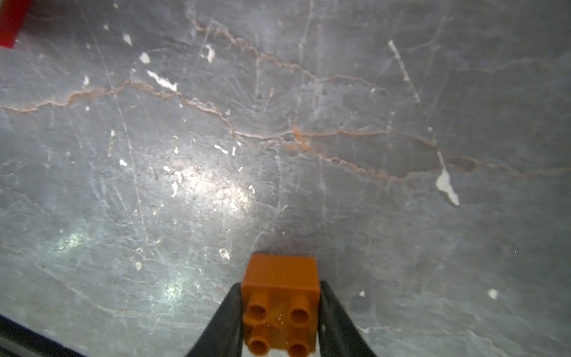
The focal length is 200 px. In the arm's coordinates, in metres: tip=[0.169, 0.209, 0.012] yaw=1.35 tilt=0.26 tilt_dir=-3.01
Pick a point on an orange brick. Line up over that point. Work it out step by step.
Orange brick: pixel (279, 275)
Going straight down, the gripper lands at: (281, 292)
Gap right in the picture: about 0.000 m
Gap up in the picture: about 0.014 m
Picture right, in the arm's axes = (cos(yaw), sin(yaw)) = (cos(1.35), sin(1.35)) = (0.219, 0.976)
Picture up, in the arm's axes = (-sin(yaw), cos(yaw)) = (-0.976, 0.219)
Move = gap right * picture right + gap up * picture up = 0.000 * (0.219, 0.976) + 0.014 * (-0.976, 0.219) = (-0.014, 0.003) m
New position = tip + move = (0.169, 0.209) + (-0.014, 0.003) = (0.155, 0.212) m
Distance to move = sqrt((-0.014)^2 + 0.003^2) = 0.014 m
Lined up before the move (within 0.02 m)? 0.014 < 0.02, so yes
